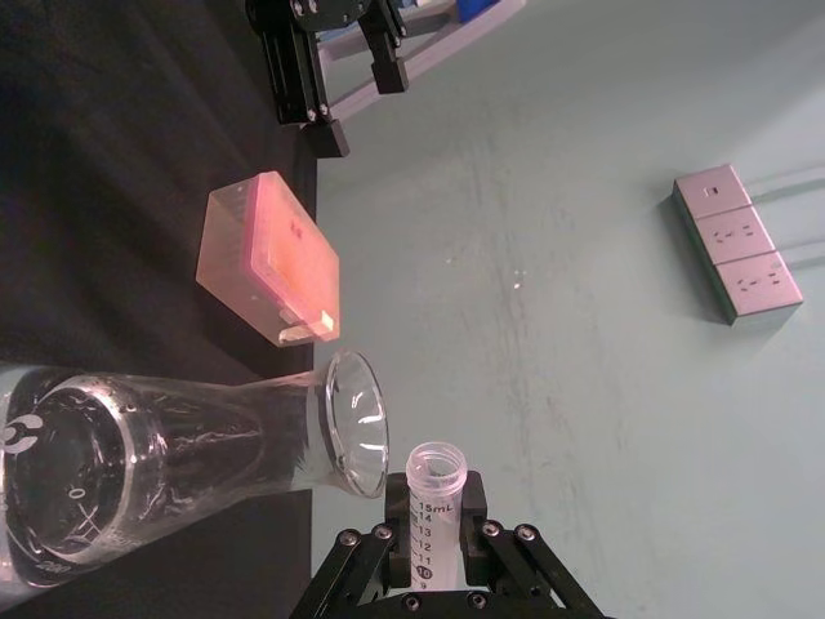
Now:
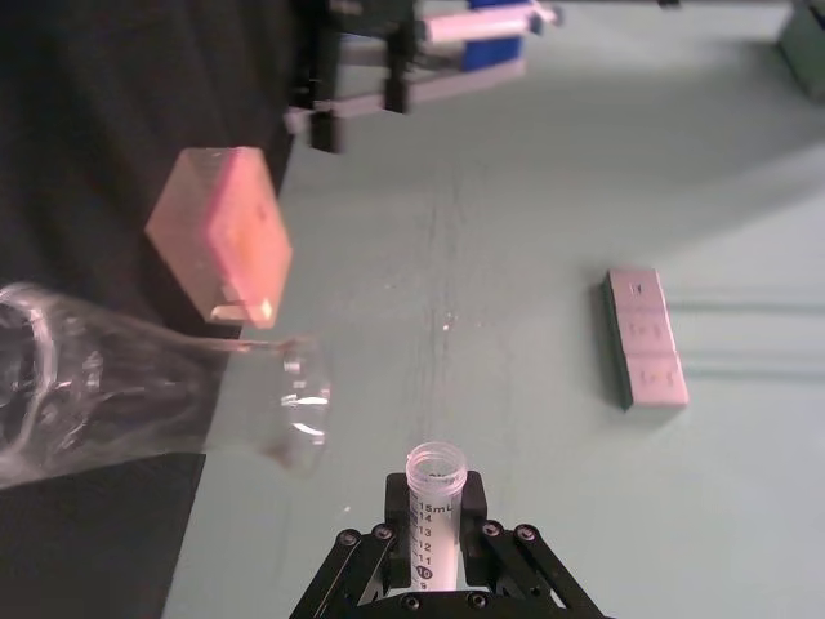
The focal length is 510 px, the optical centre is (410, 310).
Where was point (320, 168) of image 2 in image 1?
[353, 162]
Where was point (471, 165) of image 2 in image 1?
[501, 114]
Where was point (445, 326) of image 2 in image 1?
[516, 285]
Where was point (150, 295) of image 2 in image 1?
[217, 339]
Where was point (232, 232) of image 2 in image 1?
[273, 259]
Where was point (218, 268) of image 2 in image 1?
[271, 296]
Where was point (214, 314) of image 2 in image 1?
[282, 338]
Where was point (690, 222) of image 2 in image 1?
[758, 101]
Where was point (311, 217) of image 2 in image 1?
[357, 213]
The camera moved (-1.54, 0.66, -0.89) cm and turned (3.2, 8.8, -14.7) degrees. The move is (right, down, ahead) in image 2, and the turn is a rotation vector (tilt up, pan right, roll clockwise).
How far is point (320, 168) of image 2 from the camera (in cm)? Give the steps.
Match in image 1: (353, 162)
Lens distortion: small
Corrected for the turn = (353, 162) rotated by (-3.2, -8.8, 14.7) degrees = (311, 169)
Disparity in x = 311 - 320 = -9 px, too small to triangulate
Depth ~ 108.4 cm
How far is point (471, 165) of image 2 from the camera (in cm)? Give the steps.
Match in image 1: (501, 114)
Lens distortion: small
Corrected for the turn = (501, 114) rotated by (-3.2, -8.8, 14.7) degrees = (463, 168)
Disparity in x = 463 - 471 = -8 px, too small to triangulate
Depth ~ 107.7 cm
